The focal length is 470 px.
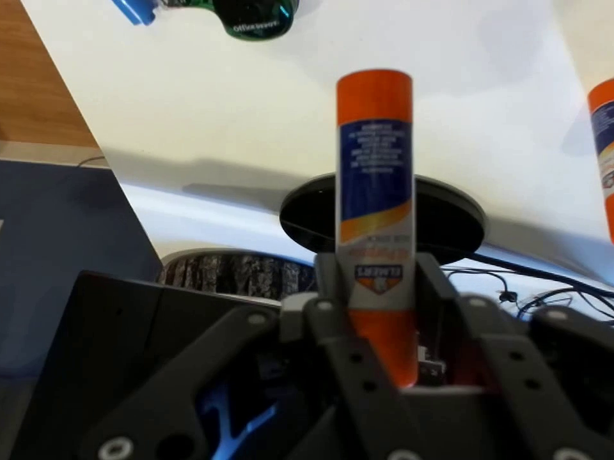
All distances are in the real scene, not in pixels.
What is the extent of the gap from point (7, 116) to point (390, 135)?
6.433 ft

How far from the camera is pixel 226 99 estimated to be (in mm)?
364

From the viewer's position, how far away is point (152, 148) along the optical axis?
436 mm

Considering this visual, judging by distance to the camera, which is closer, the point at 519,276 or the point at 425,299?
the point at 425,299

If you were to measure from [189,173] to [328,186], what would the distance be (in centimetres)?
14.4

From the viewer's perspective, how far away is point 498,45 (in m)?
0.29

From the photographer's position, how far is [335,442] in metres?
0.08

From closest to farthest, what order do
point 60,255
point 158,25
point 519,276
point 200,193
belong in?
point 158,25 < point 200,193 < point 519,276 < point 60,255

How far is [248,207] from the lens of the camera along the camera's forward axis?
515 mm

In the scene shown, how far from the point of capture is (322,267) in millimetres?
152

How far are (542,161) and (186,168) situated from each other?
0.32 m

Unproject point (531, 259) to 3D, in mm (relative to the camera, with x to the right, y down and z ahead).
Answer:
(254, 34, 542)

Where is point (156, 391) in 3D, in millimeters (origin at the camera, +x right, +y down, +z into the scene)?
(-30, 32, 91)

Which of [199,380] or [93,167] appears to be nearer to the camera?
[199,380]

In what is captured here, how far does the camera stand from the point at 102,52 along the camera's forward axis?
33.3 centimetres

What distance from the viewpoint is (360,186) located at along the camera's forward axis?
0.15 meters

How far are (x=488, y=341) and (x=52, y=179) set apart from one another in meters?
2.10

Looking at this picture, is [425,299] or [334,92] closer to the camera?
[425,299]

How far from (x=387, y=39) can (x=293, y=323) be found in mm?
232

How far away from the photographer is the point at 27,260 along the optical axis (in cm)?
173.3

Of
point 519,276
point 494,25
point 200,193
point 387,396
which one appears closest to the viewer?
point 387,396

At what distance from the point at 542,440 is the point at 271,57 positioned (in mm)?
295

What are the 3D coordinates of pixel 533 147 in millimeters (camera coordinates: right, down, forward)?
(175, -64, 370)
